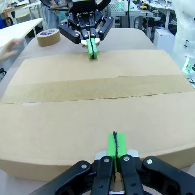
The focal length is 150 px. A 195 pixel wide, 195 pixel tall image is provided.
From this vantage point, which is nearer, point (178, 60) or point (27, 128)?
point (27, 128)

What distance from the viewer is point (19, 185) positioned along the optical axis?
8.48 inches

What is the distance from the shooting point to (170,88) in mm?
225

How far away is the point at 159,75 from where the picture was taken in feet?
0.822

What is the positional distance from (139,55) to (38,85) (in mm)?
215

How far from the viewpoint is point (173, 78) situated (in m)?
0.243

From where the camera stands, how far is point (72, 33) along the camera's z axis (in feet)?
0.939

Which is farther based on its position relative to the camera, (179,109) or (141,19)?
(141,19)

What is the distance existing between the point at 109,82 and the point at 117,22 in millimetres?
2375

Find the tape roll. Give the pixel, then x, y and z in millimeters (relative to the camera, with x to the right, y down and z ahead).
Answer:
[49,37], at (-217, -266, 594)

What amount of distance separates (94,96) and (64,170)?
113 mm

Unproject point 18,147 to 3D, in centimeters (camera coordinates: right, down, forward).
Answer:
(-10.2, 6.4, 16.3)

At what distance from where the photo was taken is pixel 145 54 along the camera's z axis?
30.6cm

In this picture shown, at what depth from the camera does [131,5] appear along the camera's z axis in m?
1.834

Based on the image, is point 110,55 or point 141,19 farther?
point 141,19

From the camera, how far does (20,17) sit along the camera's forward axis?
3.101 metres

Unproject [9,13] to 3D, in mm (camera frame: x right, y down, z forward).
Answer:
(-2563, -2433, 3213)

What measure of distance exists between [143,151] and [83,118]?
0.289ft
